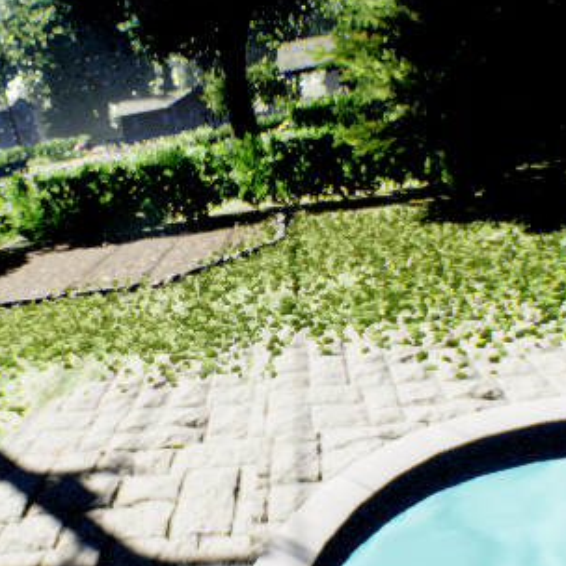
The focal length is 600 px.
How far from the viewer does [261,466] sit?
4.43m

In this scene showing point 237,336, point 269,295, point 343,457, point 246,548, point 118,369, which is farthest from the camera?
point 269,295

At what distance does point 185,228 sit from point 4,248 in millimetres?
5363

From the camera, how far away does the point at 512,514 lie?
15.7ft

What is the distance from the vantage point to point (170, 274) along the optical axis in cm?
1017

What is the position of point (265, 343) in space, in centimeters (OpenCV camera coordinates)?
(-22, 70, 666)

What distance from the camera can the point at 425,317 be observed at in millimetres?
6843

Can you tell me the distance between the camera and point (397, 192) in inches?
590

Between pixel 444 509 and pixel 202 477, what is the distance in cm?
185

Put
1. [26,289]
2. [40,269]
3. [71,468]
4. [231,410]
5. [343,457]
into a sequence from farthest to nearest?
1. [40,269]
2. [26,289]
3. [231,410]
4. [71,468]
5. [343,457]

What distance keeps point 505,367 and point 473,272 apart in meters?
2.78

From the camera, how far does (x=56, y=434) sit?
5.29 meters

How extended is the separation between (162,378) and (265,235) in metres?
6.50

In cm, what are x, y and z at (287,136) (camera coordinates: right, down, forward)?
(5, -339, 1432)

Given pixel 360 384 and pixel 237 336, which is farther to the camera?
pixel 237 336

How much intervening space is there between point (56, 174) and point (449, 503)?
12953mm

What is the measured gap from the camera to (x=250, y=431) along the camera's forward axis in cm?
495

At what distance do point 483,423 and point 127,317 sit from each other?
521cm

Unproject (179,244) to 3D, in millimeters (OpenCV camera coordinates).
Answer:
(-2280, -794, 12846)

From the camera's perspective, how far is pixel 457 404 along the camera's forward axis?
16.3 feet

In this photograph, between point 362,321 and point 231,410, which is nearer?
point 231,410

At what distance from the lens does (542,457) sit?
15.4ft

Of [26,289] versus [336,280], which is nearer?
[336,280]
